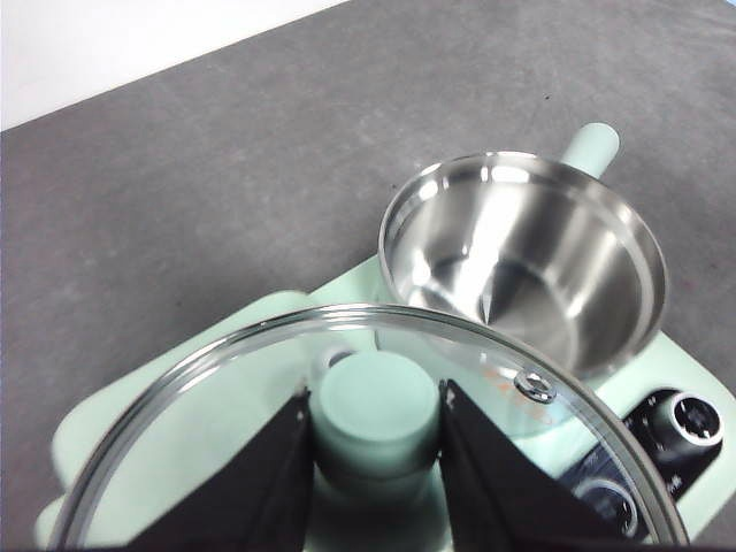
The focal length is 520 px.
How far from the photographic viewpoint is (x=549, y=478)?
79 mm

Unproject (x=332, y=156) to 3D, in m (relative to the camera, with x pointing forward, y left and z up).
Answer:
(0.525, 0.044, 0.120)

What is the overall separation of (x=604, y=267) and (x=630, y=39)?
19.19 inches

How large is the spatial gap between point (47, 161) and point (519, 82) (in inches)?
19.88

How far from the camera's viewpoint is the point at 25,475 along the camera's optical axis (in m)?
0.343

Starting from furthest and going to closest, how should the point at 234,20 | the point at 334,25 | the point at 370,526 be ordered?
the point at 334,25, the point at 234,20, the point at 370,526

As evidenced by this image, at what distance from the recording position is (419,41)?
0.645 m

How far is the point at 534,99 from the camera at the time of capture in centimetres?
59.1

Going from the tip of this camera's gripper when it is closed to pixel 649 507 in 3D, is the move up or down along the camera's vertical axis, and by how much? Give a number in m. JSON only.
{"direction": "down", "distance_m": 0.031}

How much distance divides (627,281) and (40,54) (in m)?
0.549

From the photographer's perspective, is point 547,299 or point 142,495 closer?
point 142,495

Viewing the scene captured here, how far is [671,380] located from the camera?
343 mm

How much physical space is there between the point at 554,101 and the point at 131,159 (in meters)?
0.454

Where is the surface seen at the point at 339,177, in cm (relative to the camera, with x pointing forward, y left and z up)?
(50.9, 3.6, 9.7)

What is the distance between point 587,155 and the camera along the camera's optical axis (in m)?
0.371

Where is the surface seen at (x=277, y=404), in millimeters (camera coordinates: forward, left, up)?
(165, 31, -40)

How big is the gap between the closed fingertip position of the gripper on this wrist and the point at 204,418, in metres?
0.068

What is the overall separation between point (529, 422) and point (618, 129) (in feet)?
1.635

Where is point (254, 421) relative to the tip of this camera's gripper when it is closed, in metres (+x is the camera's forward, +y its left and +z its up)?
(0.039, 0.039, -0.015)

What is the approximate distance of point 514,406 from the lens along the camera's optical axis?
6.72 inches

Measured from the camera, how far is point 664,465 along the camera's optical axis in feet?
1.019

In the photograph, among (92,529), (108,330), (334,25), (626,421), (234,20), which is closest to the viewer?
(92,529)

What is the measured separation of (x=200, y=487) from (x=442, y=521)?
2.18 inches

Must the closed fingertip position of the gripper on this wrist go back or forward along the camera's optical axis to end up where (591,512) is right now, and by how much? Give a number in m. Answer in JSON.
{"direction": "back", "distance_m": 0.051}

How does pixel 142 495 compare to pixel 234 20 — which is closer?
pixel 142 495

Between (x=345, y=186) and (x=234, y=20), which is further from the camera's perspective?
(x=234, y=20)

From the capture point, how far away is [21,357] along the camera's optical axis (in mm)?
389
